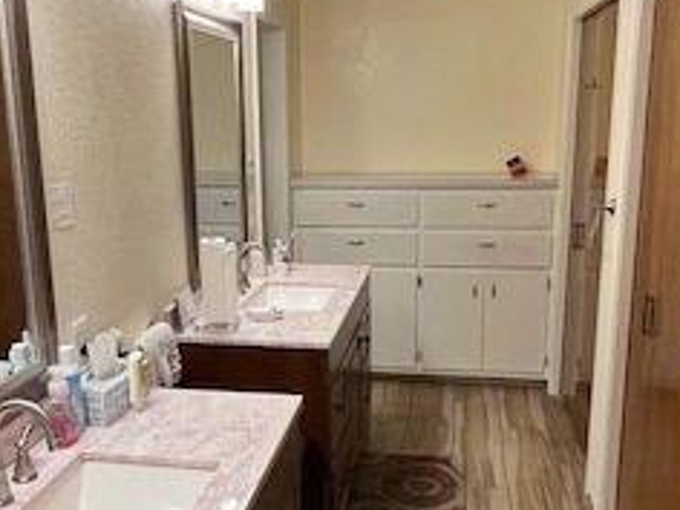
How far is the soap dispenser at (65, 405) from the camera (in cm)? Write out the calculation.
Edge pixels: (61, 365), (66, 447)
Actual size: about 19.0 cm
Size in the image = sqrt((66 - 61)^2 + (447 - 365)^2) = 82 px
Focal length: about 720 px
Distance from the camera = focal length * actual size / size in the image = 720 * 19.0 / 82 = 166.8 cm
